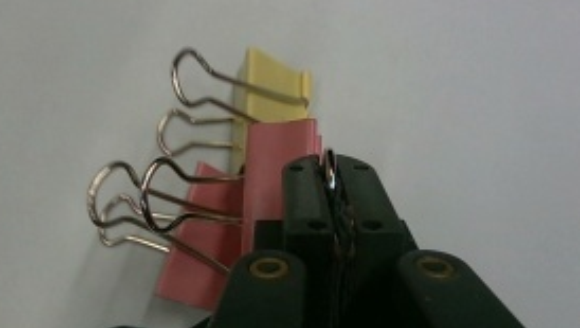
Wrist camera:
How much distance separates the camera from the spot at pixel (73, 30)? Tell me briefly. That's 186mm.
Where along the depth axis is the spot at pixel (136, 276), counting from the camera? Tell me briefly. Somewhere near 152mm.
Looking at this photo, what's the depth of the spot at pixel (227, 159)? Tell me briefly. Roughly 166mm from the viewpoint.
What's the depth to the spot at pixel (542, 166)? Tell me briefly. Estimated at 164mm.
What's the camera depth reading for the spot at pixel (460, 168)? Tell me briefly. Roughly 164mm.
